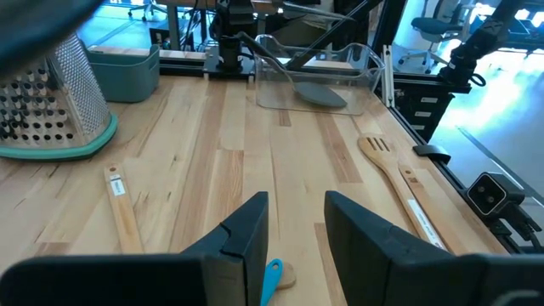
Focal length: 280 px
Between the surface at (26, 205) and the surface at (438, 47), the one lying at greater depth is the surface at (438, 47).
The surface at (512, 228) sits 351 mm from the camera.
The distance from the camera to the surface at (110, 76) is 491 mm.
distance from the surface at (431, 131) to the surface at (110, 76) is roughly 807 mm
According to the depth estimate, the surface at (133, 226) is 304 mm from the camera.
